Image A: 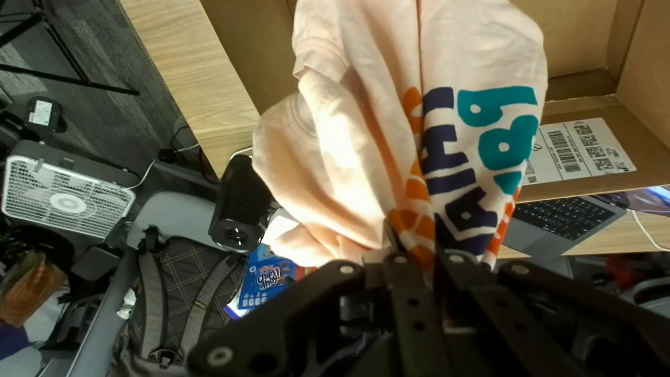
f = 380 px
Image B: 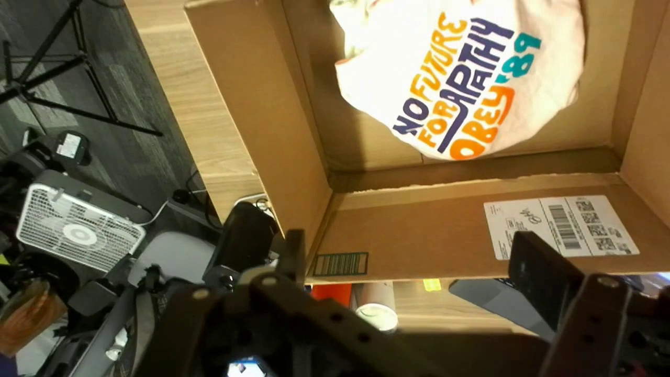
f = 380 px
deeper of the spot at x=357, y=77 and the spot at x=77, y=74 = the spot at x=77, y=74
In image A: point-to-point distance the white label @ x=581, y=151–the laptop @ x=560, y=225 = 44.0 centimeters
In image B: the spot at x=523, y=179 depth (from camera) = 56.6 centimeters
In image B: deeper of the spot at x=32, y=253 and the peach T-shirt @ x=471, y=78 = the spot at x=32, y=253
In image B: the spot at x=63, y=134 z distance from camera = 174.6 centimeters
